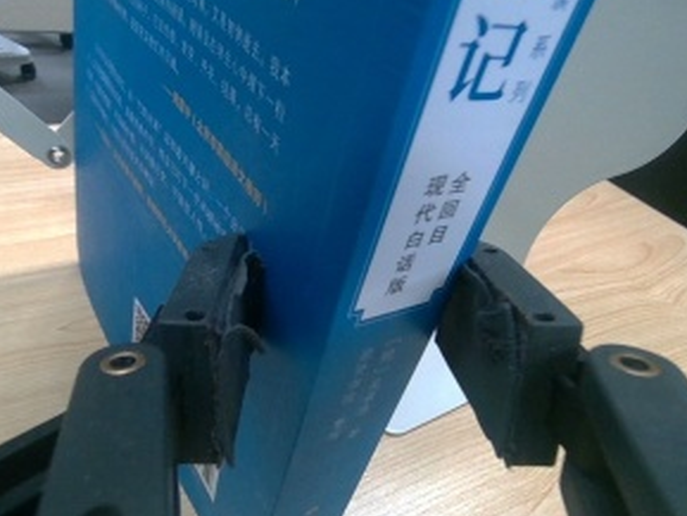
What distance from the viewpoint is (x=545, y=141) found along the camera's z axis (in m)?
0.223

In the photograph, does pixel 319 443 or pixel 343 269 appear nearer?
pixel 343 269

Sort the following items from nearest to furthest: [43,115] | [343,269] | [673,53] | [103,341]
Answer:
1. [343,269]
2. [673,53]
3. [103,341]
4. [43,115]

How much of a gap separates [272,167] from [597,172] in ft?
0.566

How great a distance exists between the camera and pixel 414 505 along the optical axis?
0.192 metres

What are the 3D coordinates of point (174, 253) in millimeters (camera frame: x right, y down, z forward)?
(-42, -1, 125)

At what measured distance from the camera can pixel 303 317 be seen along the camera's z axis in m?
0.076

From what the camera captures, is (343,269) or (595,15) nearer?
(343,269)

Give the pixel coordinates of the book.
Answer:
[286, 200]

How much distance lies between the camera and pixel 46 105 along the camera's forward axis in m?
1.559

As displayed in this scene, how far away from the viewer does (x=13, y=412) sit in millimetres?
177

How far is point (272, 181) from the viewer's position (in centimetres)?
7.8

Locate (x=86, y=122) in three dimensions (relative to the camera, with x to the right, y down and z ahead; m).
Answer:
(-0.096, -0.051, 0.183)

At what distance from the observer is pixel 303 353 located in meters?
0.078

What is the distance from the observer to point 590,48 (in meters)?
0.201

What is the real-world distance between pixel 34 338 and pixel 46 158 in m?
0.076

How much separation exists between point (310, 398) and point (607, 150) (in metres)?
0.174

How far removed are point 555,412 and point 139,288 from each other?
0.434ft
